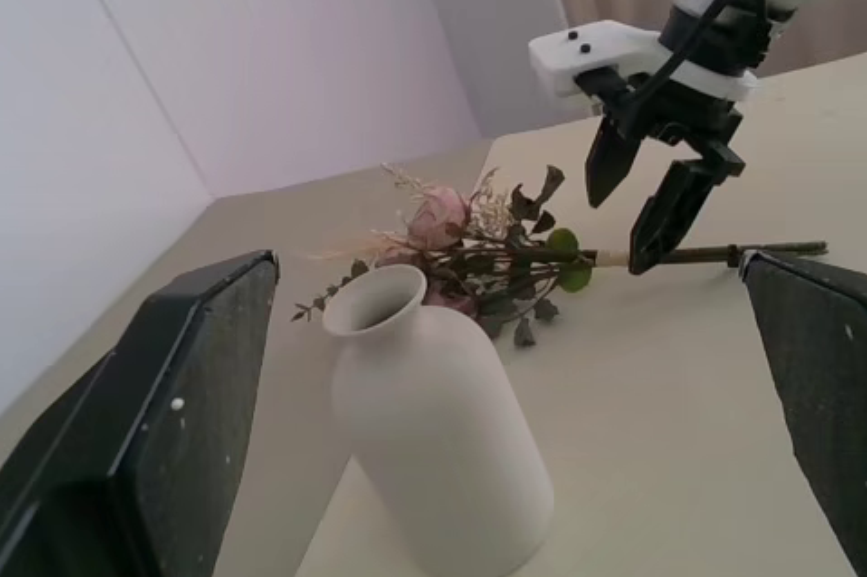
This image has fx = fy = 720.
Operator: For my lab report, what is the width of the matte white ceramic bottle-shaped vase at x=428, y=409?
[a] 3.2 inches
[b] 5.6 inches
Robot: [a] 3.2 inches
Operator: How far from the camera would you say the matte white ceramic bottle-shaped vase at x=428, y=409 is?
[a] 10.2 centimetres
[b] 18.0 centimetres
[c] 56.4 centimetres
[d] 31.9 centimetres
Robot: [d] 31.9 centimetres
